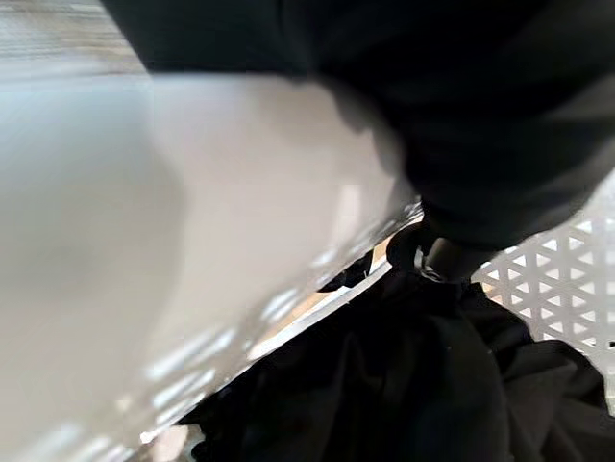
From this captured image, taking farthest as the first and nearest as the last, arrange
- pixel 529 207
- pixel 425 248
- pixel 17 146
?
1. pixel 425 248
2. pixel 529 207
3. pixel 17 146

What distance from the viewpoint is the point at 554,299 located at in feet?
0.843

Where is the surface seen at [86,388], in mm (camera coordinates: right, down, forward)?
(-32, 20, 42)

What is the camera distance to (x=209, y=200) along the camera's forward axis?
0.047 m

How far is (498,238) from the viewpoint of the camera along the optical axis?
0.237ft

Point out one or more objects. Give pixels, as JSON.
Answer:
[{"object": "perforated wall", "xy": [556, 290]}]

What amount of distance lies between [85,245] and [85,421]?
0.027 metres

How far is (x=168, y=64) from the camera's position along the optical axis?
0.205ft

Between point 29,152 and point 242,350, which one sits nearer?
point 29,152

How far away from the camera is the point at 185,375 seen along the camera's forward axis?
56 millimetres

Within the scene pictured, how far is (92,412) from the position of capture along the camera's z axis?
4.5 cm

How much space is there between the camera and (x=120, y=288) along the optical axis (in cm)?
4.1

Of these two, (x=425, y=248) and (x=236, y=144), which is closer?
(x=236, y=144)

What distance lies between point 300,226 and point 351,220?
0.014 metres

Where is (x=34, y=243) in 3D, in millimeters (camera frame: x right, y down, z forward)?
(-34, -1, 36)

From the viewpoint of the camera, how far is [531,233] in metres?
0.070
